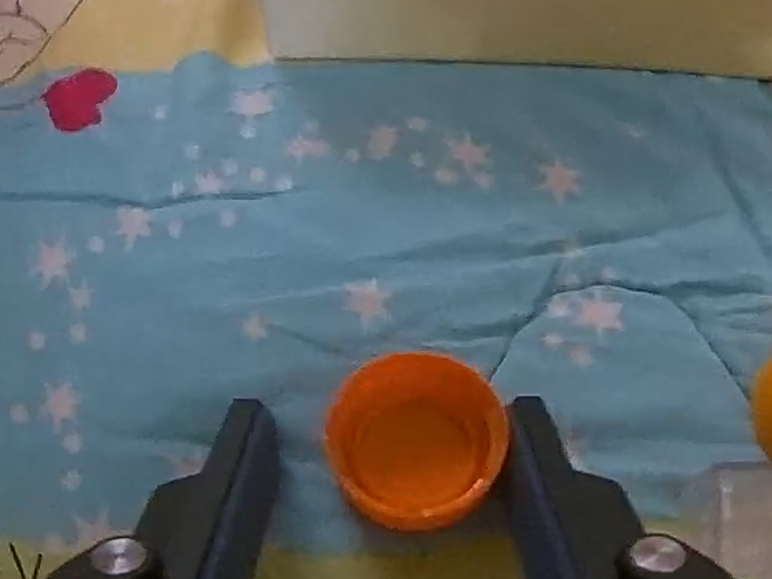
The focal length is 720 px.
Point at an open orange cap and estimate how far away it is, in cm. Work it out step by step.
Position in the image: (416, 440)
Opposite edges: (416, 352), (416, 532)
Apparent span = 532 - 352 = 180 px
True span ≈ 3.0 cm
Depth = focal length × true span / apparent span = 720 × 3.0 / 180 = 12.0 cm
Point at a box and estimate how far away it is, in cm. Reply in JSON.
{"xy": [633, 25], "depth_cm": 17.3}
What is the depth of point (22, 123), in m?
0.17
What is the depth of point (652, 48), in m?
0.18
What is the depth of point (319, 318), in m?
0.14
